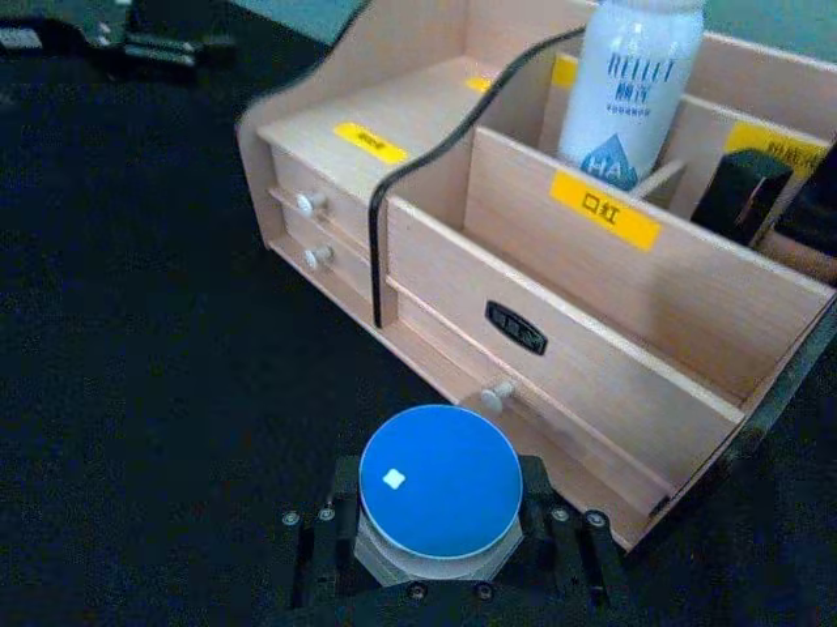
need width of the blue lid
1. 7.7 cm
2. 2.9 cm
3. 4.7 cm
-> 3
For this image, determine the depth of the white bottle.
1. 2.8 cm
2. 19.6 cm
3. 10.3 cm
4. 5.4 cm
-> 2
